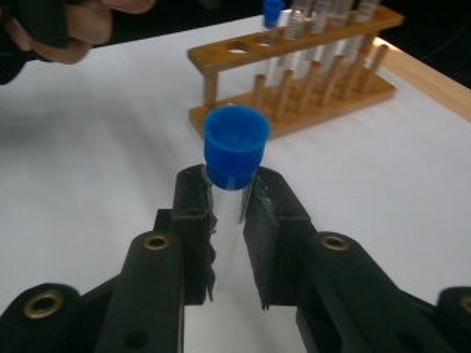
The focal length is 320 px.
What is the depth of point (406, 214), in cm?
27.4
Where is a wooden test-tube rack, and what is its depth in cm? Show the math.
Location: (298, 103)
Edges: (290, 40), (308, 125)
Apparent size = √((308 − 290)² + (125 − 40)²) = 87 px
Actual size ≈ 8.9 cm
Depth = focal length × actual size / apparent size = 320 × 8.9 / 87 = 32.7 cm
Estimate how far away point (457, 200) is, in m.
0.283
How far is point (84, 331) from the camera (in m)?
0.061
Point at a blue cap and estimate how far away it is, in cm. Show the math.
Location: (236, 124)
Edges: (205, 147), (264, 147)
Apparent size = 264 − 205 = 59 px
Actual size ≈ 1.2 cm
Depth = focal length × actual size / apparent size = 320 × 1.2 / 59 = 6.5 cm
